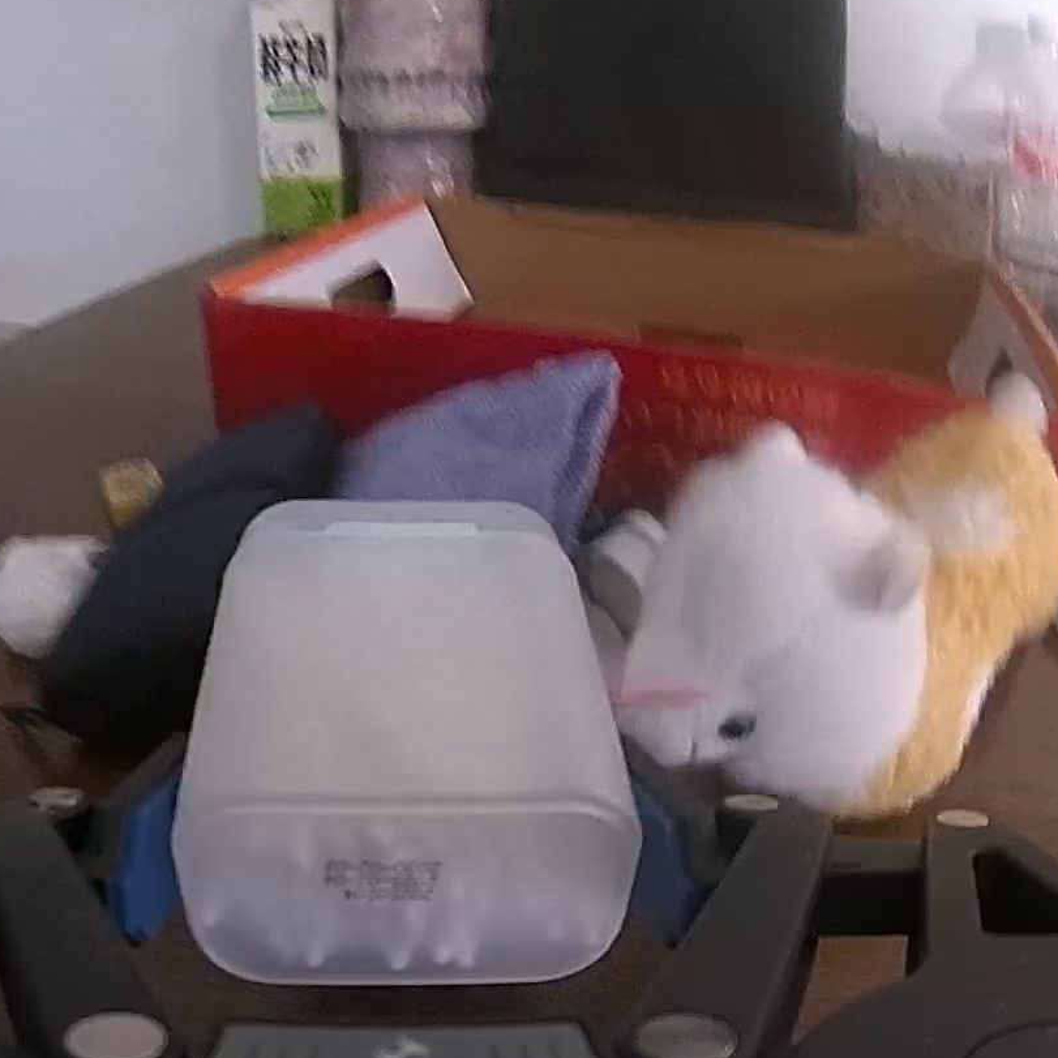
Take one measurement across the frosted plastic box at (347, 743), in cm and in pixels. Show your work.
Actual size ≈ 5.4 cm
Opposite edges: (189, 743), (619, 743)
Apparent size = 619 - 189 = 430 px
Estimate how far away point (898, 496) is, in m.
0.20
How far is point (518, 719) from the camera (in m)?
0.12
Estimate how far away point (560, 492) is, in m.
0.24
